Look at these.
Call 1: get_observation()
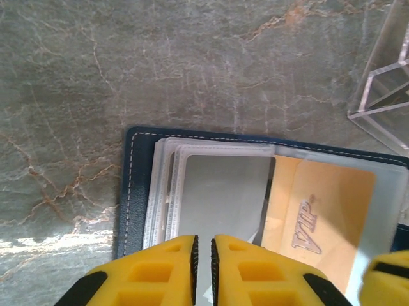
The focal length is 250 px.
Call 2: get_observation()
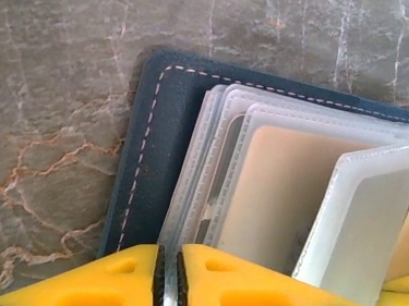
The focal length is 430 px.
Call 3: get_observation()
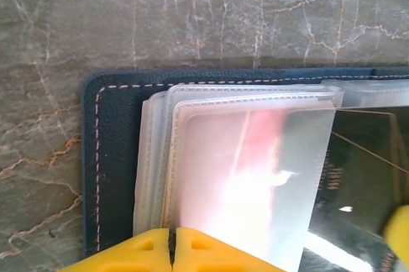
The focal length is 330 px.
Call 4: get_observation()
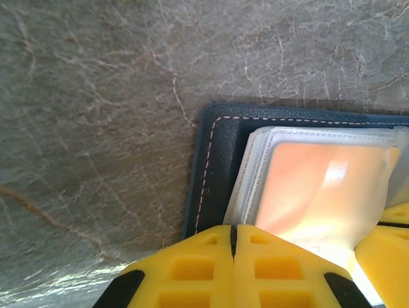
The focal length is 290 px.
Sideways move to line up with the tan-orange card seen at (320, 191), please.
Right: 0.030 metres
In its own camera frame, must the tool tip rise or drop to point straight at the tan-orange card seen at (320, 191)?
Up
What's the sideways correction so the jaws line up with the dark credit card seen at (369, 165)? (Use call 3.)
Right: 0.065 metres
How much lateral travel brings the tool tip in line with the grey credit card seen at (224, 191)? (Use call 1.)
Right: 0.010 metres
